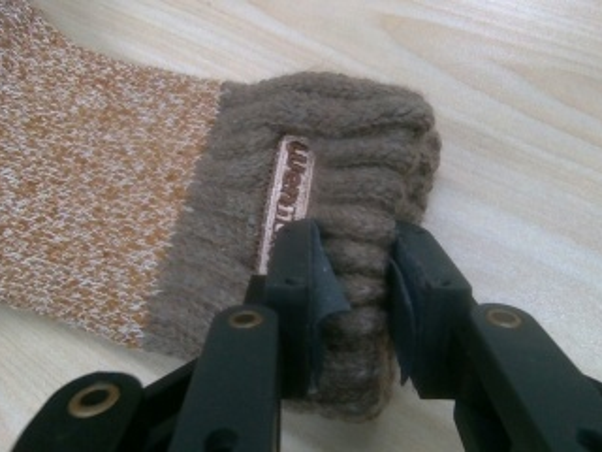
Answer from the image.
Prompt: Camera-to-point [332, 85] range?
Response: 95 mm.

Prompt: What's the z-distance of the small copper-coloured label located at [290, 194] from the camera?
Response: 95 mm.

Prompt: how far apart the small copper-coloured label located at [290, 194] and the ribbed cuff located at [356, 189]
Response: 16 mm.

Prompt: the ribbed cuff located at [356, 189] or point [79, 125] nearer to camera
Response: The ribbed cuff located at [356, 189].

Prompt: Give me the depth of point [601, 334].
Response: 113 mm.

